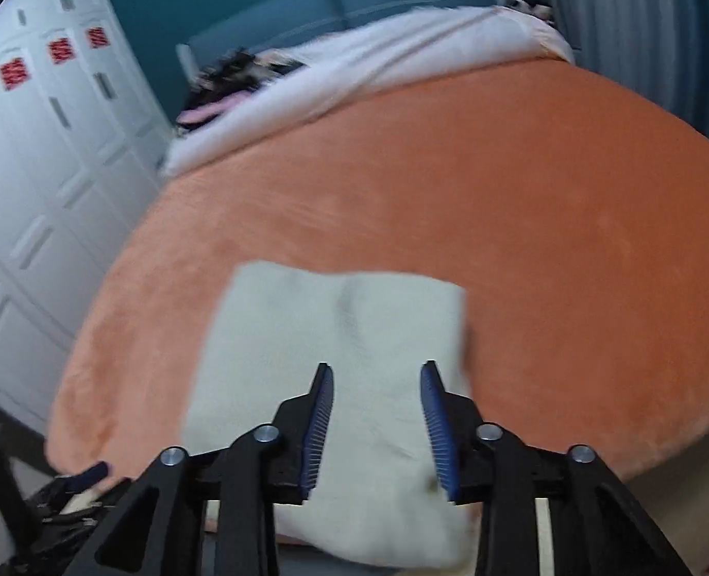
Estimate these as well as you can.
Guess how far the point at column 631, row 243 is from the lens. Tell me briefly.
I'd say 278mm.
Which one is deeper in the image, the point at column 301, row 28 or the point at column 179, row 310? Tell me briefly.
My answer is the point at column 301, row 28.
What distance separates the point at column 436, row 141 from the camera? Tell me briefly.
Depth: 574mm.
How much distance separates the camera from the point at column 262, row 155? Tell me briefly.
I'd say 854mm.
